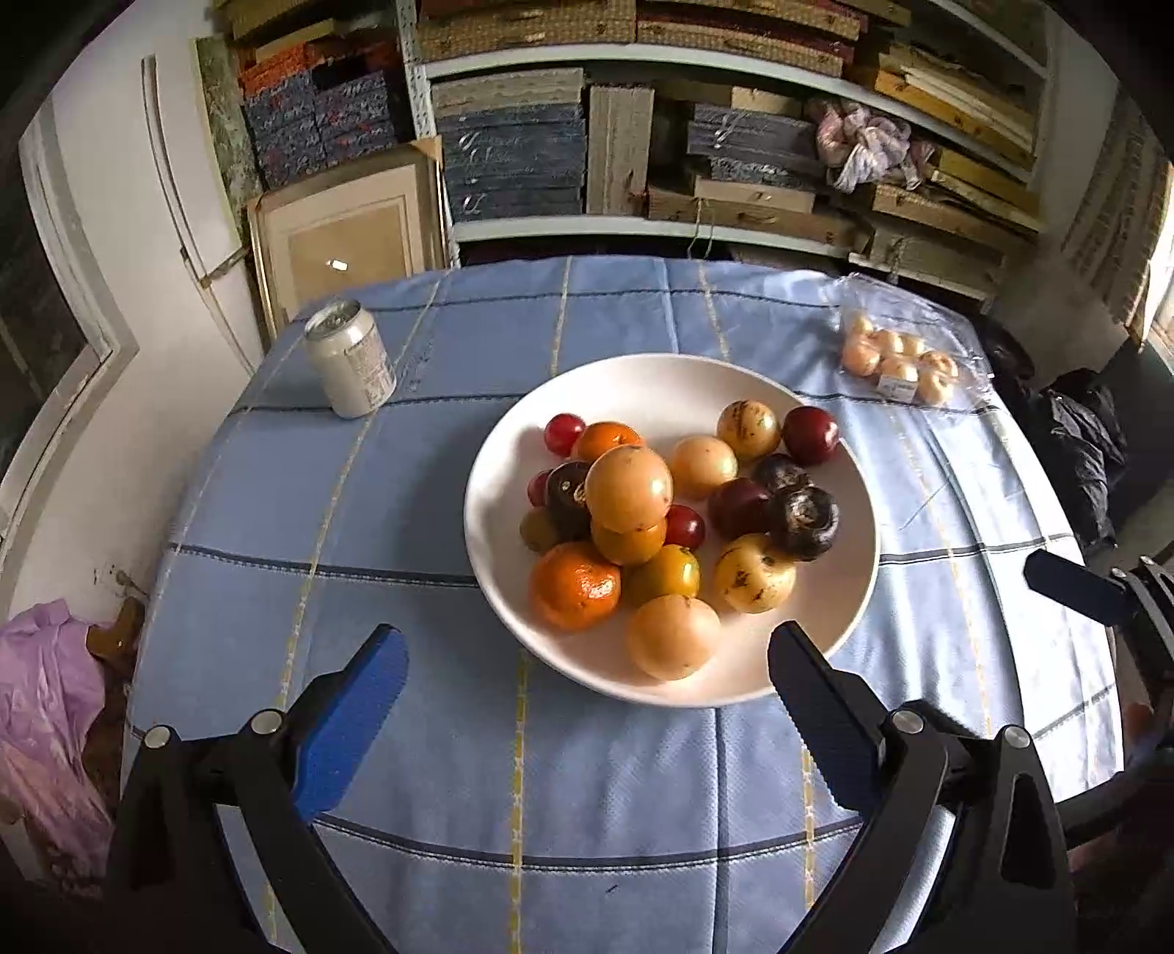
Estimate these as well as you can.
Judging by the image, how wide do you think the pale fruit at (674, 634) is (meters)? 0.043 meters.
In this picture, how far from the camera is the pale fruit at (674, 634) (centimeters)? 19.5 centimeters.
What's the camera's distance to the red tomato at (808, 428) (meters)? 0.267 meters.
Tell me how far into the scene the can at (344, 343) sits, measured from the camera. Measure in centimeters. 29.7 centimeters.
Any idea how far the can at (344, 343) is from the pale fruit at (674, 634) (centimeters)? 30.9 centimeters.
